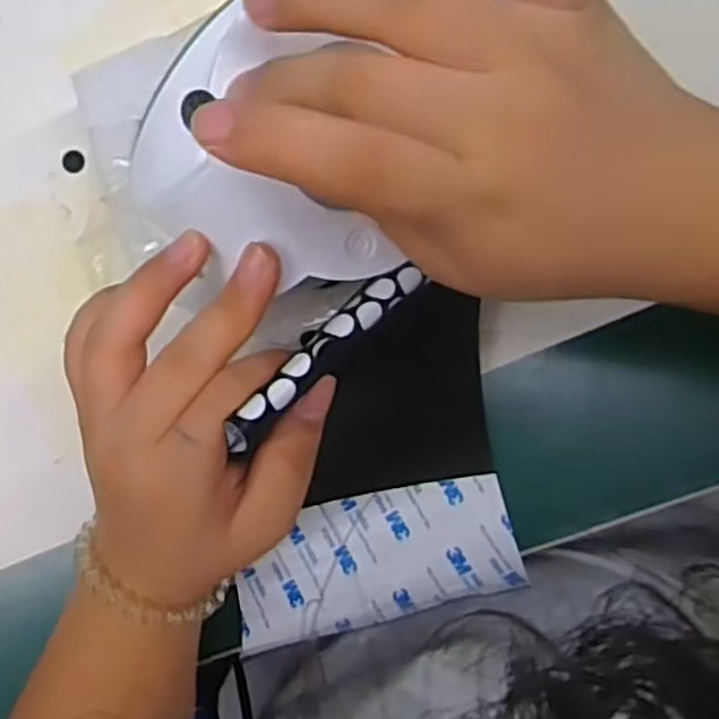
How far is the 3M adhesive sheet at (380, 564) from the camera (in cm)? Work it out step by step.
Edges: (236, 591), (510, 523)
True span ≈ 12.2 cm
Apparent span = √((510 - 236)² + (591 - 523)²) = 282 px
Focal length ≈ 770 px
Distance from the camera = focal length · true span / apparent span = 770 · 12.2 / 282 = 33.3 cm
